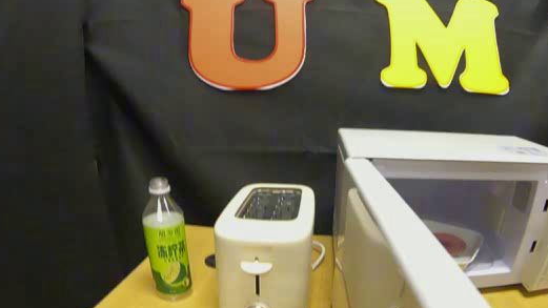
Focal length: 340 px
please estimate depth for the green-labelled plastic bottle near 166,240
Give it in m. Maybe 0.414 meters.
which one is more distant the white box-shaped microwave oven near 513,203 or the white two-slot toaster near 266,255 That's the white box-shaped microwave oven.
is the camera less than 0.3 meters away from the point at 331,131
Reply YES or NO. NO
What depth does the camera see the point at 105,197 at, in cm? The camera is 73.5 centimeters from the point at 105,197.
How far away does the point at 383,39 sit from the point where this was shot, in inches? It's roughly 27.5 inches from the lens.
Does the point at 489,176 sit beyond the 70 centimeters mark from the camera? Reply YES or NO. NO
